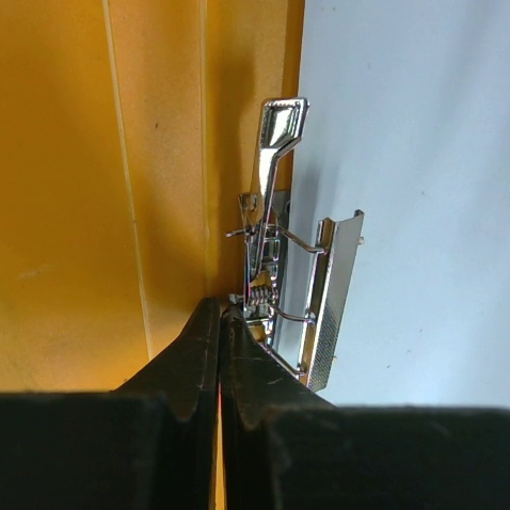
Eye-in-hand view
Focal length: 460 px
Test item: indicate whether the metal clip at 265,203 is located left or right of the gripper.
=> Right for the metal clip at 265,203.
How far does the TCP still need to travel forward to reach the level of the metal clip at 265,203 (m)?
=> 0.010 m ahead.
